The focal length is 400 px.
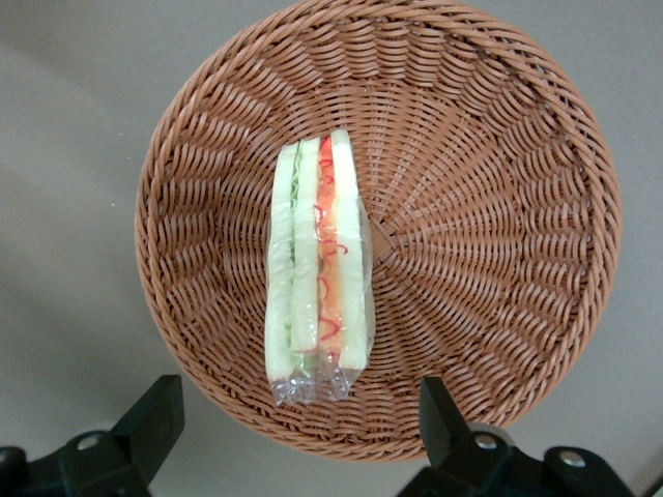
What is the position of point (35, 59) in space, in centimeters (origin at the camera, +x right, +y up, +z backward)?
(-21.1, 13.7, -28.3)

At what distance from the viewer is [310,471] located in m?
0.347

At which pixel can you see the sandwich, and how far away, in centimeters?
[316, 269], 20.1 centimeters

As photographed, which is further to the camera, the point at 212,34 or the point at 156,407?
the point at 212,34

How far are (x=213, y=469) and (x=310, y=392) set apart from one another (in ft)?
0.755

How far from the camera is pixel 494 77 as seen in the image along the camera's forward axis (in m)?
0.227

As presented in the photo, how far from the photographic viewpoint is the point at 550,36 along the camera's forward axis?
0.859 feet

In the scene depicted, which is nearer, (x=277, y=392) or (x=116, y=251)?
(x=277, y=392)

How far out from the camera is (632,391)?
1.026ft

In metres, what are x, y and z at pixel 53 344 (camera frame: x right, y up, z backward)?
(-0.235, -0.076, -0.334)

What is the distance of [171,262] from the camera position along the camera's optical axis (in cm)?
26.4

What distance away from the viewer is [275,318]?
0.633ft

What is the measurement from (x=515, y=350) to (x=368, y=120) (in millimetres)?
184

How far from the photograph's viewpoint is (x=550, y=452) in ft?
0.323

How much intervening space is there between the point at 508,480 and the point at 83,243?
1.073ft

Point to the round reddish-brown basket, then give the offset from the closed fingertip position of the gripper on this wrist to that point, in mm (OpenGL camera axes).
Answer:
(496, 207), offset (122, 84, -107)

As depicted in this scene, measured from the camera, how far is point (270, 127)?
0.892ft

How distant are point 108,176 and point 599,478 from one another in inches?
12.91

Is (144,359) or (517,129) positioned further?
(144,359)
